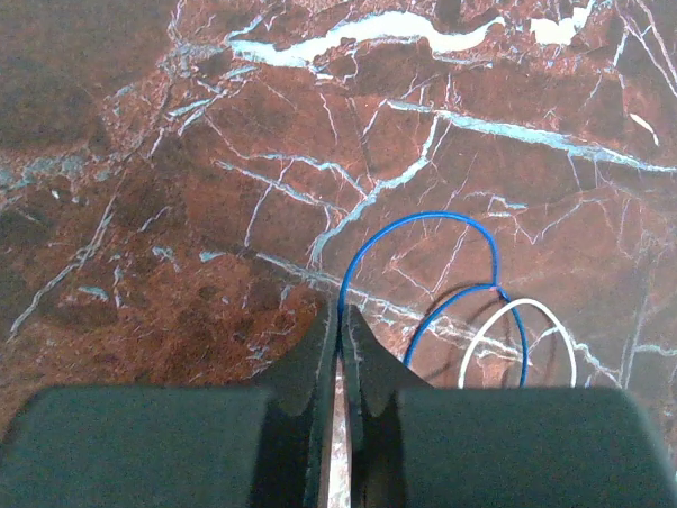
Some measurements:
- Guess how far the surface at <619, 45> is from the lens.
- Somewhere near 23.4cm.
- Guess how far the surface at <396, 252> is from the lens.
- Somewhere near 16.6cm.
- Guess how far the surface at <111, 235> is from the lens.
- Somewhere near 12.1cm.
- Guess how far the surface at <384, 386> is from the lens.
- Somewhere near 7.9cm.
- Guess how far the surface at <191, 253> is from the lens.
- Somewhere near 13.1cm.
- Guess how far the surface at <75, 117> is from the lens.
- Somewhere near 11.7cm.
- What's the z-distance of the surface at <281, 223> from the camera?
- Looks like 14.4cm.
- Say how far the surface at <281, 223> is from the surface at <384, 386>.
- It's about 7.8cm.
